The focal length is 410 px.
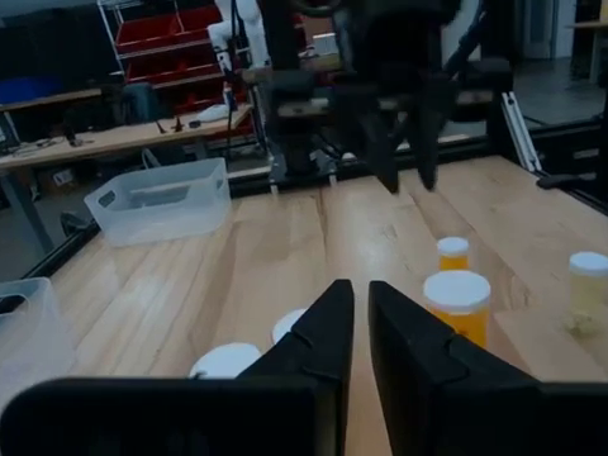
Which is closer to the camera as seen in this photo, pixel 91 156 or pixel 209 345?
pixel 209 345

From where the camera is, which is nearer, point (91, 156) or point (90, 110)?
point (91, 156)

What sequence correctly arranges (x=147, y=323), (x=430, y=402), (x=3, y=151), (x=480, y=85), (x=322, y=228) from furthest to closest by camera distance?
1. (x=3, y=151)
2. (x=322, y=228)
3. (x=147, y=323)
4. (x=480, y=85)
5. (x=430, y=402)

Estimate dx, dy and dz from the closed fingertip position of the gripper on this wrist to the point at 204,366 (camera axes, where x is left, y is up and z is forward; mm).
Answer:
(78, -65, 147)

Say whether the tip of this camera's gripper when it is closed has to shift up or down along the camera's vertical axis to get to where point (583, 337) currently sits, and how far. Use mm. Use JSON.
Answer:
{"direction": "down", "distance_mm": 65}

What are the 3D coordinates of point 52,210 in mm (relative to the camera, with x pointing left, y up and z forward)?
(2025, 137, 3430)

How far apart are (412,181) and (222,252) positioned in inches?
13.19

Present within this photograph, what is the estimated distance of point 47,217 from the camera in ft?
10.85

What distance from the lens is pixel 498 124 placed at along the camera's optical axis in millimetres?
704

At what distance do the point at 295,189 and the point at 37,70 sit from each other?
4.35m

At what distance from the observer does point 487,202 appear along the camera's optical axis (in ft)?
1.82

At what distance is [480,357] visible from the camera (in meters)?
0.06

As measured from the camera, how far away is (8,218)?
12.534 feet

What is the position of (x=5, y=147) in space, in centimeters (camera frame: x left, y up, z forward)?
(186.1, 50.3, 267.2)

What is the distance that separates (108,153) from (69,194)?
1.84 metres

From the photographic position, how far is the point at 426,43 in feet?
0.96

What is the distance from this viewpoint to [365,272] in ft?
1.46

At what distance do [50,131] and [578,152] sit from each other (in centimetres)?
397.2

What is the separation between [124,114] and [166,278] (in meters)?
2.66

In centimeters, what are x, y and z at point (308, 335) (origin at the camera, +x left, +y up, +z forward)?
(-0.1, -1.9, 7.3)

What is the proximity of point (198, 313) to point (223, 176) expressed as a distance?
0.30 meters

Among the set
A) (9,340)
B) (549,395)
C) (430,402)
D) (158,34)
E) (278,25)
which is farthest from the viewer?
(158,34)

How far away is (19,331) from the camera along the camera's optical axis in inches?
14.19

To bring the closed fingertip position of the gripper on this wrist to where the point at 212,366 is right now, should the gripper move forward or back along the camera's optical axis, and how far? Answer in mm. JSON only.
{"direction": "forward", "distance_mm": 145}

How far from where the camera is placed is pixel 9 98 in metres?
3.56

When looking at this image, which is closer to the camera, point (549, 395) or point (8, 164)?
point (549, 395)

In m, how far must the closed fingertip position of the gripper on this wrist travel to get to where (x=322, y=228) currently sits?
0.46
